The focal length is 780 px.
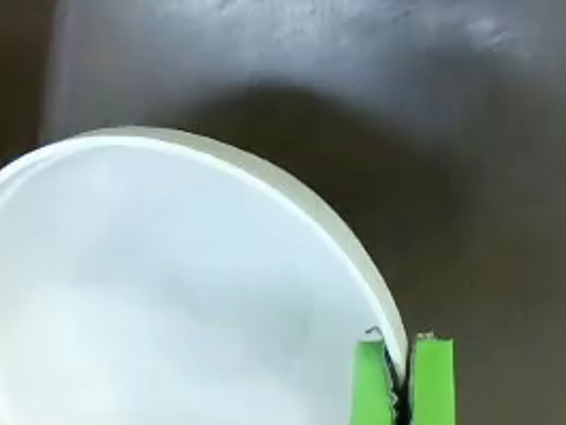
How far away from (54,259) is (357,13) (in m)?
0.10

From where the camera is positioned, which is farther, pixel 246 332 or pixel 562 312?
pixel 562 312

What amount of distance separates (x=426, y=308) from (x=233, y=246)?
0.276 feet

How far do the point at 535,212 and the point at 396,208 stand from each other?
41 millimetres

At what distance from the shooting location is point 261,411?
18.5 cm

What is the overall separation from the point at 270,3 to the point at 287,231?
7.8cm

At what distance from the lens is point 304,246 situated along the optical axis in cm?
16.3

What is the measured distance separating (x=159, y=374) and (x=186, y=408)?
11 mm

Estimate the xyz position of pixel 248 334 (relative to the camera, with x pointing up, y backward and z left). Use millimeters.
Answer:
(-28, -179, 8)

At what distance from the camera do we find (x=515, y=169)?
0.21 metres

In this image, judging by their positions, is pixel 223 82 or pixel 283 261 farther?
pixel 223 82

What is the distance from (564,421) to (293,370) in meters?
0.11

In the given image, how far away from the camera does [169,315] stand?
0.18 metres

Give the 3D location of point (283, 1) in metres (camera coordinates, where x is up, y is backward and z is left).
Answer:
(0.058, -0.209, 0.001)

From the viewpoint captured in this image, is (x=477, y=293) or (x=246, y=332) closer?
(x=246, y=332)

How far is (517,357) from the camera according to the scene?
23.1cm

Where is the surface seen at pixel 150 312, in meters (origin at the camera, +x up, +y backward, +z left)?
(-0.024, -0.183, 0.032)

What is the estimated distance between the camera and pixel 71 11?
220 millimetres

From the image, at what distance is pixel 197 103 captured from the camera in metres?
0.22

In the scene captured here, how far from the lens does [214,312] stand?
179mm

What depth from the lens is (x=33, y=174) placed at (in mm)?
166
